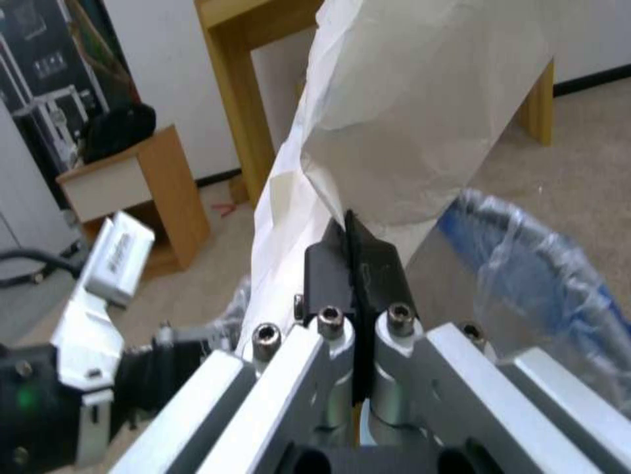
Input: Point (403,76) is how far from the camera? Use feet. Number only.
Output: 0.4
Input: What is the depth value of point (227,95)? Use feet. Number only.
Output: 5.1
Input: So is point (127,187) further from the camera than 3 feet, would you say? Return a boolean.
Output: True
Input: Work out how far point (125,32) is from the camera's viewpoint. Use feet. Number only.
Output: 6.4
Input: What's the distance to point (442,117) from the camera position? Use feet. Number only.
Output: 0.4
